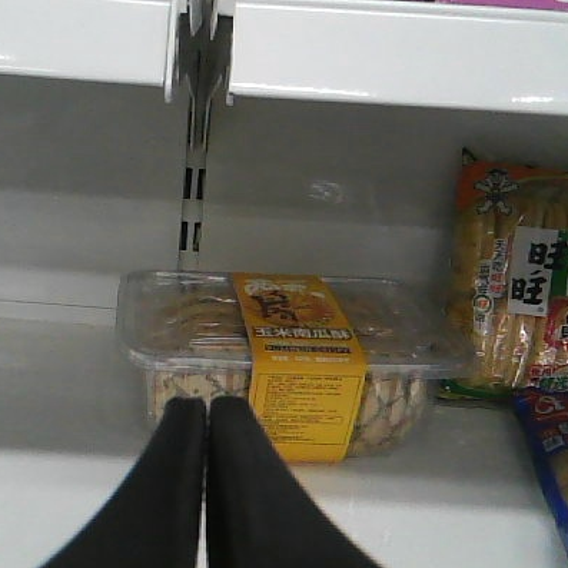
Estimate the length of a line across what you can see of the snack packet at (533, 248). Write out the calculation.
Actual size ≈ 17.7 cm
Edges: (521, 386), (541, 169)
Apparent size = √((541 − 521)² + (386 − 169)²) = 218 px
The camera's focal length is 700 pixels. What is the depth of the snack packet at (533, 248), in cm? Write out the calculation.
Depth = focal length × actual size / apparent size = 700 × 17.7 / 218 = 56.8 cm
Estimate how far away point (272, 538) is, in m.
0.075
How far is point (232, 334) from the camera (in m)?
0.472
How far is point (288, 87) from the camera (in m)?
0.221
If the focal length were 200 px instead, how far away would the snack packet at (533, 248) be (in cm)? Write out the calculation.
Depth = focal length × actual size / apparent size = 200 × 17.7 / 218 = 16.2 cm
